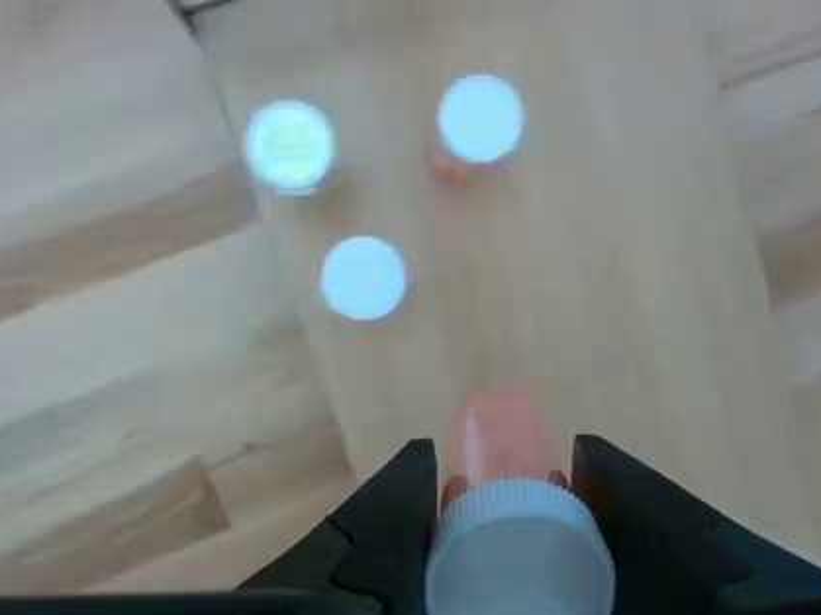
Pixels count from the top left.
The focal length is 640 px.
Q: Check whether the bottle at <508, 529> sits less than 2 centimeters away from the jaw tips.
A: no
